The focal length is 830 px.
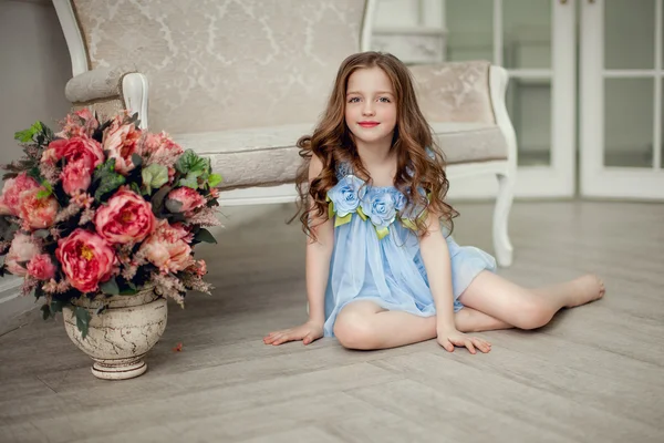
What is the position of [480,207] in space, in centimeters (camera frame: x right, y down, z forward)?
(76, -7, 425)

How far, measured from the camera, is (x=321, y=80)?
2922mm

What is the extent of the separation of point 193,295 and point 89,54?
789 millimetres

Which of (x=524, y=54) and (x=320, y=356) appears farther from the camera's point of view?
(x=524, y=54)

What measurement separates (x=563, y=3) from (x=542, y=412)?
3.23 metres

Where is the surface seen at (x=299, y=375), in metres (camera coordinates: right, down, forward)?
(-0.07, 0.32, 1.72)

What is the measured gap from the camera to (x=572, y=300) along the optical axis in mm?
2199

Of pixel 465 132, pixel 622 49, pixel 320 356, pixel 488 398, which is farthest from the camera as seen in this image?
pixel 622 49

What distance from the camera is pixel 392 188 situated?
198 cm

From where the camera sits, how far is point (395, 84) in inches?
76.0

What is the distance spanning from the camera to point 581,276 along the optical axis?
8.18ft

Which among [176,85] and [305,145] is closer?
[305,145]

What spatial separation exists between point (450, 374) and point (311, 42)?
1.58m

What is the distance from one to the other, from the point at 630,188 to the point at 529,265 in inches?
66.4

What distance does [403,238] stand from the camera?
6.61 ft

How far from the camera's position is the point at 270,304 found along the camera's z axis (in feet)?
7.88

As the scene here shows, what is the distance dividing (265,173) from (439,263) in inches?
21.0

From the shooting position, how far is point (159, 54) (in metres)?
2.65

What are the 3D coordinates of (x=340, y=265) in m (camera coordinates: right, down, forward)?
(0.02, 0.11, 2.04)

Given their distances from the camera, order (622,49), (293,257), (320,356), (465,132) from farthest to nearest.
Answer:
(622,49) → (293,257) → (465,132) → (320,356)

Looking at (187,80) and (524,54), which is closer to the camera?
(187,80)

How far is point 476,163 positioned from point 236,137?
0.91 metres

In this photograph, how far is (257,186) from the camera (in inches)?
86.4
